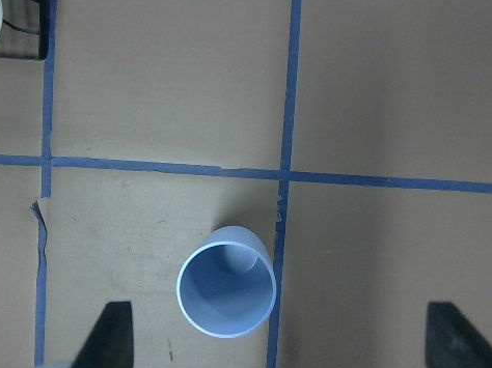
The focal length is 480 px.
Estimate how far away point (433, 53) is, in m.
0.463
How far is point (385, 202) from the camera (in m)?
0.474
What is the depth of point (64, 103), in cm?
48.3
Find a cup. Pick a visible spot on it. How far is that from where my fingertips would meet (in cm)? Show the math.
Where the fingertips would meet: at (275, 313), depth: about 16.0 cm
Cup: at (227, 284), depth: about 46.9 cm
Forward = object depth - fingertip depth = 46.9 - 16.0 = 30.9 cm
Right of the fingertips: about -2.3 cm
Down from the fingertips: about 8.3 cm
Total distance = sqrt(forward^2 + right^2 + down^2) = sqrt(30.9^2 + (-2.3)^2 + 8.3^2) = 32.1 cm
